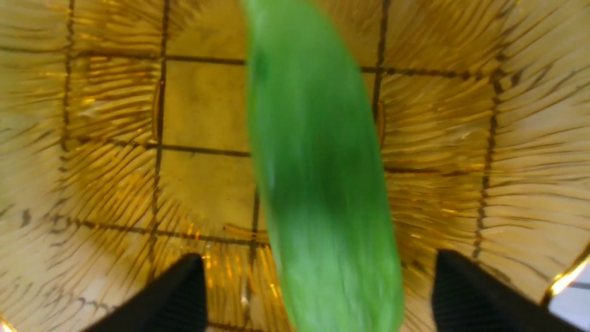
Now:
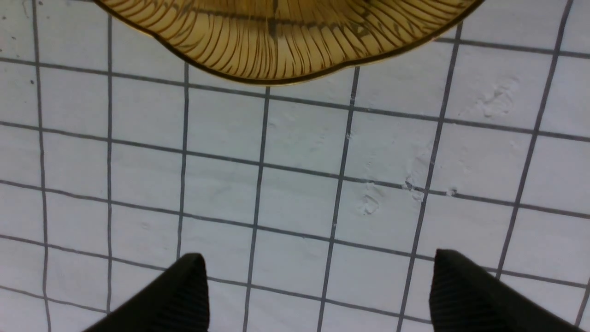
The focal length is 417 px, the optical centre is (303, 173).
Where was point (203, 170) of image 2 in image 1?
out of view
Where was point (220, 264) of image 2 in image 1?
out of view
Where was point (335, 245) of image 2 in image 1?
out of view
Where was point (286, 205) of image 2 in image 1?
out of view
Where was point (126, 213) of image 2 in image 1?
out of view
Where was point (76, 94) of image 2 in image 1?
out of view
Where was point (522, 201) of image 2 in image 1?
out of view
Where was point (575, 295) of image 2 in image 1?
out of view
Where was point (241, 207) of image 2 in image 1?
out of view
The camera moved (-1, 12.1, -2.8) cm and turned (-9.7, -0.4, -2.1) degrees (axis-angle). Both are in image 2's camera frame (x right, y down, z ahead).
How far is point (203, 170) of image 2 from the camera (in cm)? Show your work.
In image 1: out of view, so can't triangulate
Estimated depth ≈ 25.1 cm
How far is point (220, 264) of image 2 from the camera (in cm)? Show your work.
In image 1: out of view, so can't triangulate
Estimated depth ≈ 26.3 cm
